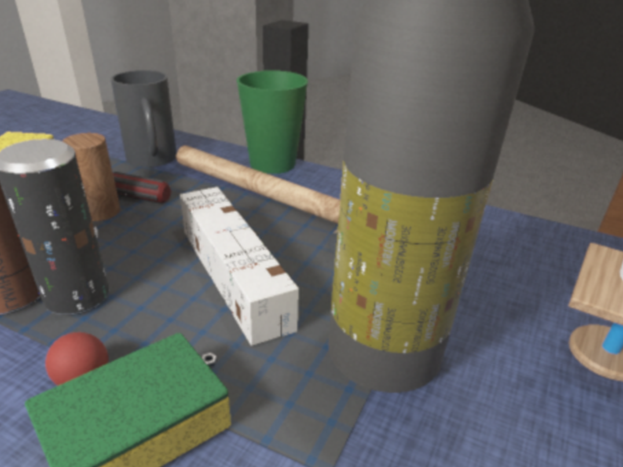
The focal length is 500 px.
(1) Depth difference? the screwdriver at (142, 187) vs. the ball at (74, 356). Tell me briefly.
Solution: 241 millimeters.
(2) Is the sponge at (127, 419) at a shallower depth than pixel (314, 195)?
Solution: yep
(3) Camera-to-pixel (444, 311) range? Answer in a sentence.
Solution: The camera is 319 millimeters from pixel (444, 311).
